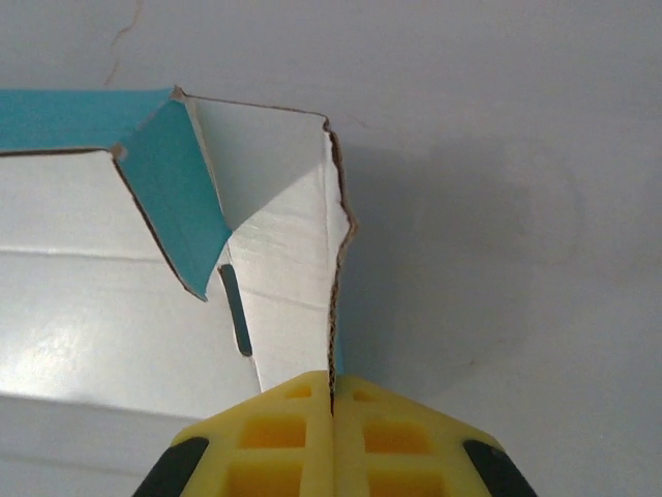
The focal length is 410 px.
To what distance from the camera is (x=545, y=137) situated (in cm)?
11.7

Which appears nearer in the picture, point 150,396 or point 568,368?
point 568,368

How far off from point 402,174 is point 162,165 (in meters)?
0.071

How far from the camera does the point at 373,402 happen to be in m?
0.077

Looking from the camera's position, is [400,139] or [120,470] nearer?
[400,139]

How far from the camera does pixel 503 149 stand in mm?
120

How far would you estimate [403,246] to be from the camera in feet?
0.437

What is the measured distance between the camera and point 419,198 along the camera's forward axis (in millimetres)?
129

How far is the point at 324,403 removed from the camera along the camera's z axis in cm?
7.6

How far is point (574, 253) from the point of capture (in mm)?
119

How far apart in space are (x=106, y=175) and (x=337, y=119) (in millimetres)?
92

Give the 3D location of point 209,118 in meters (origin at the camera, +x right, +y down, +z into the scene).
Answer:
(-0.038, -0.041, 0.128)

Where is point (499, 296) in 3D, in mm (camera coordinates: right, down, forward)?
(53, 15, 127)

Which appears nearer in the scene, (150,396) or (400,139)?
(400,139)

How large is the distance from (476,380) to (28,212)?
18.5 cm

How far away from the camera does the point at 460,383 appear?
135 mm

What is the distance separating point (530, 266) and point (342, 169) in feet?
0.214

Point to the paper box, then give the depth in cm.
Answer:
(279,259), 13.8 cm
